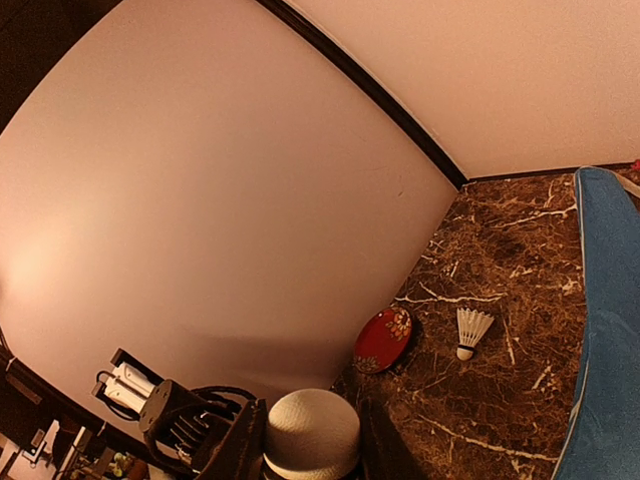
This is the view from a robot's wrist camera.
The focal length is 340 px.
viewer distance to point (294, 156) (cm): 73
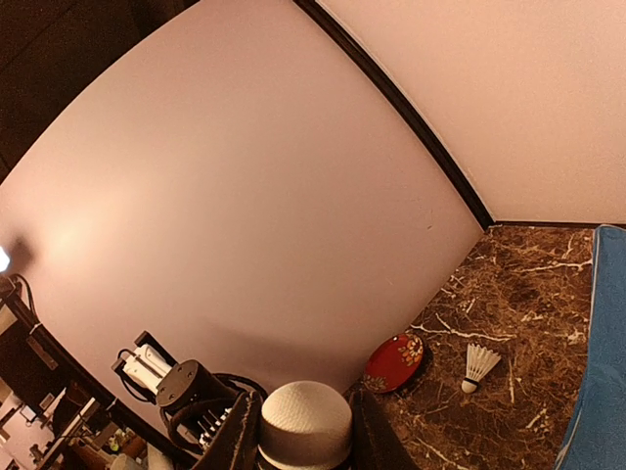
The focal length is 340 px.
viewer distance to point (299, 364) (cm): 74
